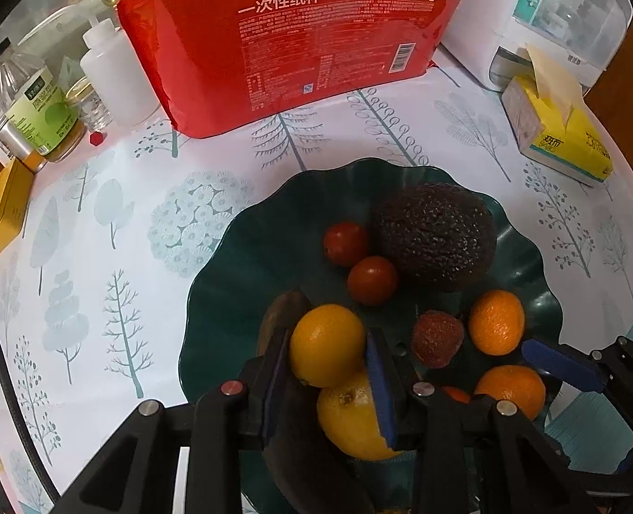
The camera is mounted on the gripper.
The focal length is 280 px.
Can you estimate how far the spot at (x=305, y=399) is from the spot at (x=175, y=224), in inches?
Somewhere around 6.0 in.

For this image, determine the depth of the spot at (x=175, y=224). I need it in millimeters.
189 mm, roughly.

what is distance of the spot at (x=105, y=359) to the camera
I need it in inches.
6.0 in.

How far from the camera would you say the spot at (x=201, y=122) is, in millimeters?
About 197 mm from the camera.

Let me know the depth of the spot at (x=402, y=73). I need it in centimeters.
It's roughly 23.8 cm from the lens.

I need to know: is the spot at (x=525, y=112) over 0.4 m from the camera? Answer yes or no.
No.

